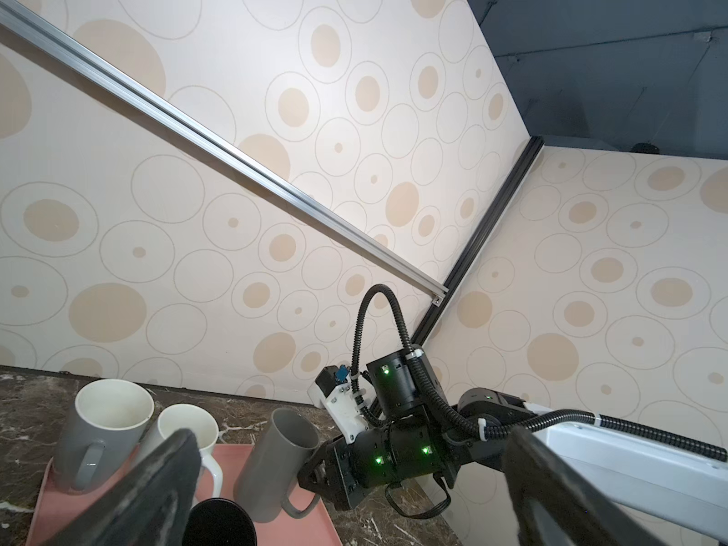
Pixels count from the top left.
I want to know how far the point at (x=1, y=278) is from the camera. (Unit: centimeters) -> 40.7 cm
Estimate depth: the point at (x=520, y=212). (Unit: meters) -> 0.915 m
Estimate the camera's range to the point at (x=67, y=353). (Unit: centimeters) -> 48.1 cm
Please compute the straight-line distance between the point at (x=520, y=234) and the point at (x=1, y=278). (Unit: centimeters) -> 108.0 cm
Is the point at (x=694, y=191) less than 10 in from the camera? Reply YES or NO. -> NO
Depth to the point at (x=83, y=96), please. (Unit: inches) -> 15.4 in
